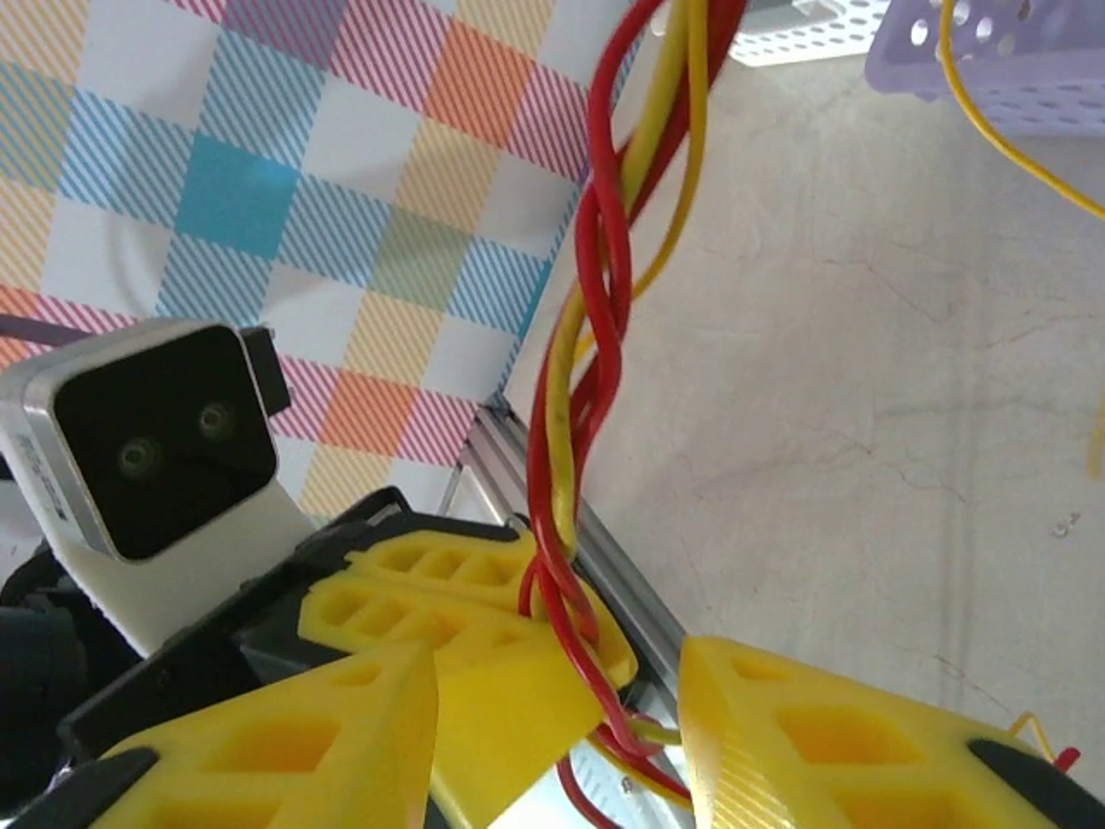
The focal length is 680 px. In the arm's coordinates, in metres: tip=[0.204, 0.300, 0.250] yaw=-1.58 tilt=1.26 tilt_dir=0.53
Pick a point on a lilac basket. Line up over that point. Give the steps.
Lilac basket: at (1010, 78)
Where the gripper would land: right of the picture
Offset right in the picture ≈ 0.042 m (as if seen from straight overhead; perspective puts the point's pixel left of the landing spot)
Offset up in the picture ≈ 0.194 m
Picture right, in the arm's axes = (cos(yaw), sin(yaw)) = (cos(-1.58), sin(-1.58)) = (-0.009, -1.000)
Picture up, in the arm's axes = (-sin(yaw), cos(yaw)) = (1.000, -0.009)
Move = offset right × picture right + offset up × picture up = 0.042 × (-0.009, -1.000) + 0.194 × (1.000, -0.009) = (0.194, -0.044) m
Target = tip + move = (0.204, 0.300) + (0.194, -0.044) = (0.398, 0.256) m
Length of the move = √(0.194² + (-0.044)²) = 0.199 m
Lined up before the move (within 0.02 m)? 0.199 ≥ 0.02, so no
